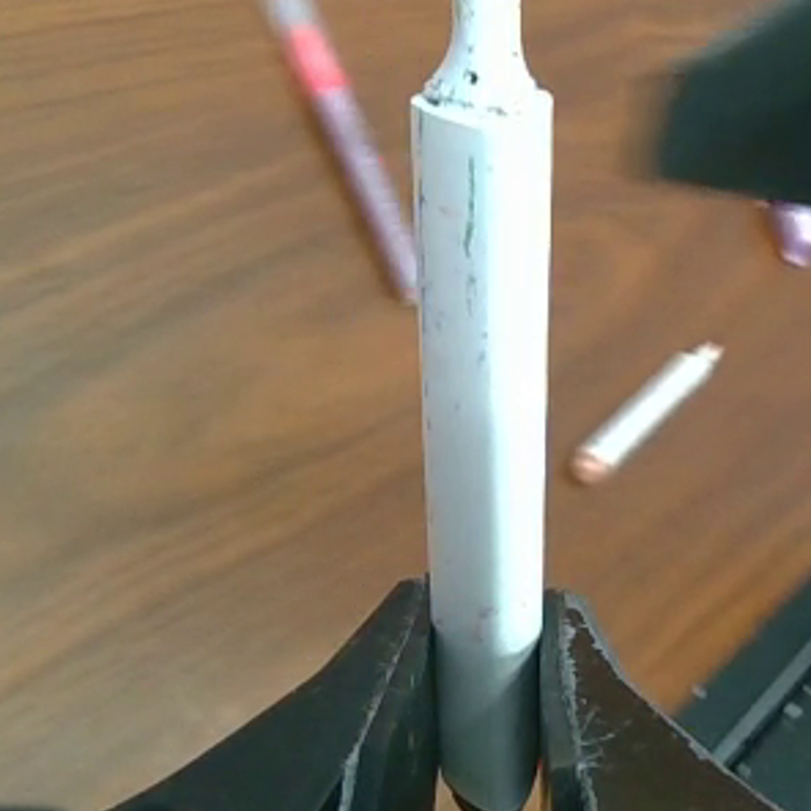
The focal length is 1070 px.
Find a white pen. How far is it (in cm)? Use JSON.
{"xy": [480, 116], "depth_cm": 8.9}
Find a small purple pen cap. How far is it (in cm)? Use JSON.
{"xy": [795, 247], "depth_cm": 54.8}
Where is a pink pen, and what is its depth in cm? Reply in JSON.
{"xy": [291, 9], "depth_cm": 37.2}
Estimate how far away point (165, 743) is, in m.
0.288
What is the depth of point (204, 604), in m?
0.304
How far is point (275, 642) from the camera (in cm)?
31.6
